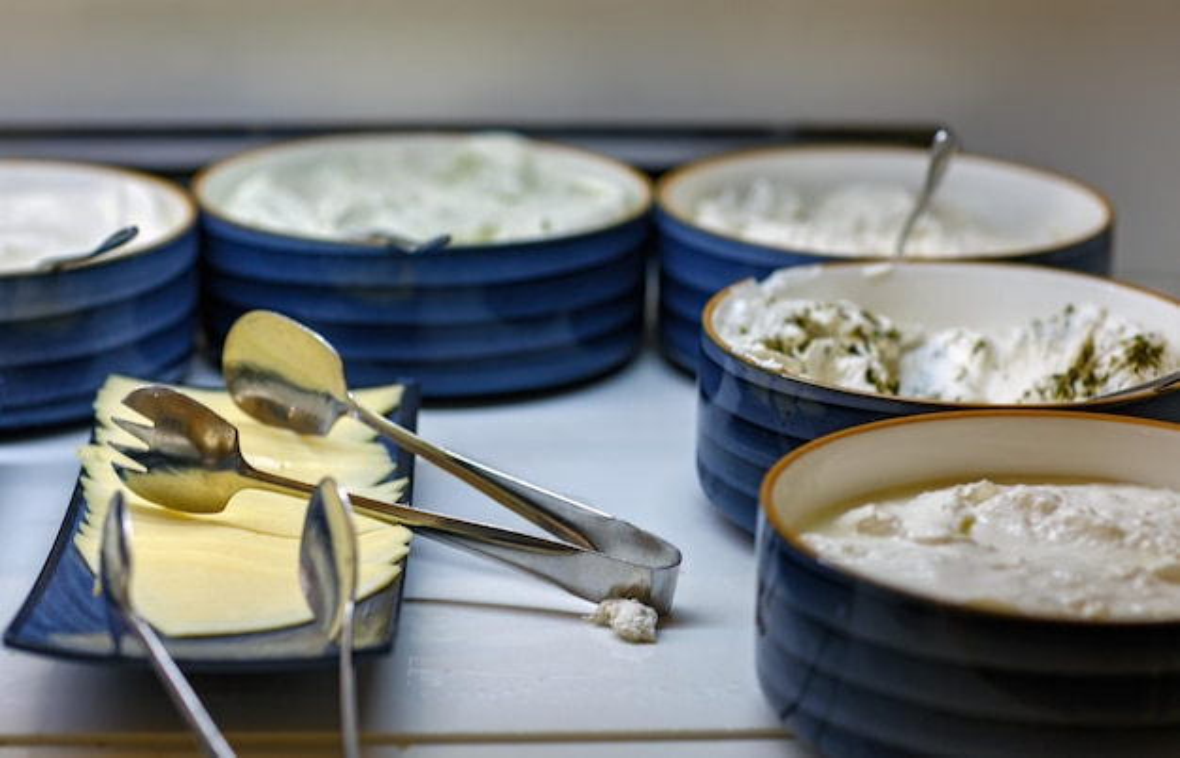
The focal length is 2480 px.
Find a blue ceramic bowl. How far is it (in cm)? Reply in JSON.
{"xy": [443, 289], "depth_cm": 122.0}
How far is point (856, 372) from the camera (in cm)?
111.1
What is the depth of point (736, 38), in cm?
142.3
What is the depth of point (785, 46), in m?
1.426
